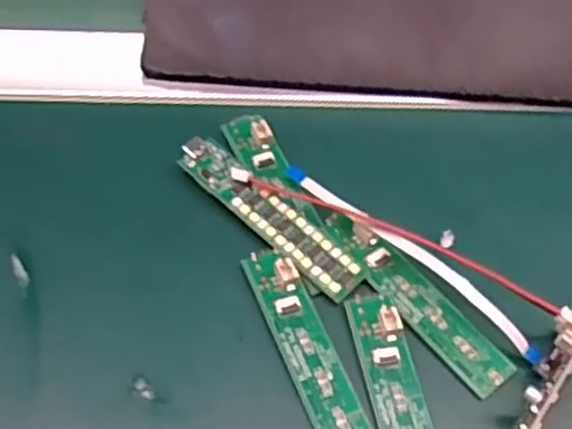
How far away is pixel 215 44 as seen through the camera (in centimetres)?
33.7

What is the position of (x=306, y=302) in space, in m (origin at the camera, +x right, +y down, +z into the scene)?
(0.007, 0.031, 0.271)

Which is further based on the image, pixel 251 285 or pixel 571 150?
pixel 571 150

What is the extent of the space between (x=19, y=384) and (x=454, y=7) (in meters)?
0.252

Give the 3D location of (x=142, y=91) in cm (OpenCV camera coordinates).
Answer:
(-6.1, -5.3, 32.5)

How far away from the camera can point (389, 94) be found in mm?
325

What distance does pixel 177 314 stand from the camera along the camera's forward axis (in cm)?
26.8

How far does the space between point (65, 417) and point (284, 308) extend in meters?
0.081

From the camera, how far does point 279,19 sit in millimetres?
346

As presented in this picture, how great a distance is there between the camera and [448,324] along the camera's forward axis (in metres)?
0.271

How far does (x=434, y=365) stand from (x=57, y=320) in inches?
5.13

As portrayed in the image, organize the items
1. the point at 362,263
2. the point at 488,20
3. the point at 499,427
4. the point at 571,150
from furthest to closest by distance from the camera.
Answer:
the point at 488,20
the point at 571,150
the point at 362,263
the point at 499,427

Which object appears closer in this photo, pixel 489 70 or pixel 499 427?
pixel 499 427

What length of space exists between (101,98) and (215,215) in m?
0.079

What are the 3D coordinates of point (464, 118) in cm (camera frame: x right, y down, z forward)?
(7.5, -4.0, 32.4)

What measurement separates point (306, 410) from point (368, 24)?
0.181 metres

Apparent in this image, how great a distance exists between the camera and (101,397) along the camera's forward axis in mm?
249

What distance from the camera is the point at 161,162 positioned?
0.303 m

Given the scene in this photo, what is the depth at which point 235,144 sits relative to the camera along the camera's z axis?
30.8 cm

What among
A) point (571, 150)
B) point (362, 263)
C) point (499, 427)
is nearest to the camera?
point (499, 427)

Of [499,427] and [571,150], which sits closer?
[499,427]

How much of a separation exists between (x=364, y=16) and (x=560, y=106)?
95 mm

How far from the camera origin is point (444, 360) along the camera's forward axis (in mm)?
265
